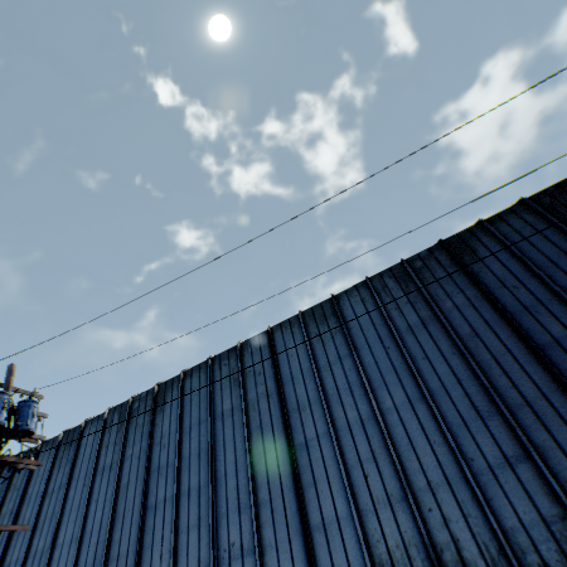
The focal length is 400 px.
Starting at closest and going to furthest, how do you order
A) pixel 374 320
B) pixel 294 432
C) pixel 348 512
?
pixel 348 512, pixel 294 432, pixel 374 320

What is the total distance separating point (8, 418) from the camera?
9117 millimetres

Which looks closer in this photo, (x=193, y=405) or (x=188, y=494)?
(x=188, y=494)

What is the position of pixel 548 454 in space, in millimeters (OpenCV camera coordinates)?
(5755, 3740, 9506)

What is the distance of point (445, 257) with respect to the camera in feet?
47.1

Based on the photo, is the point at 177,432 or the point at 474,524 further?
the point at 177,432

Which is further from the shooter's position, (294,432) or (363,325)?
(363,325)

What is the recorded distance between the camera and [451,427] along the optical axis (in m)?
10.8

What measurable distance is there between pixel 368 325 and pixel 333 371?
1976 mm

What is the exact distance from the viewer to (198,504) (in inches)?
504

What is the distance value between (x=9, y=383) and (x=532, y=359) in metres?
13.7

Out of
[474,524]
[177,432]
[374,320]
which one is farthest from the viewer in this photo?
[177,432]

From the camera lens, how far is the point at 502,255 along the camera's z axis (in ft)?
43.7

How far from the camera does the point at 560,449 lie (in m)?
9.47

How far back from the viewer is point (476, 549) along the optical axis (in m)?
9.02

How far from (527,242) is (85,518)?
59.0 ft

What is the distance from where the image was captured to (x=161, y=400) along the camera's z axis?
16.8m

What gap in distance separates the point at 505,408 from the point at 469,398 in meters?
0.83

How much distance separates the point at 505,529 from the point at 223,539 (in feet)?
23.8

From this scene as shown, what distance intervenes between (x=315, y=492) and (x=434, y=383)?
14.5 feet

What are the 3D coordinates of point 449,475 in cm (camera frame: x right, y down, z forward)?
(389, 457, 1013)

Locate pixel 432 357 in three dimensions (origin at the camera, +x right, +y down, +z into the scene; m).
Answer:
(4.28, 2.15, 12.24)

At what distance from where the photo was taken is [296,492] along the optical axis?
37.6 ft
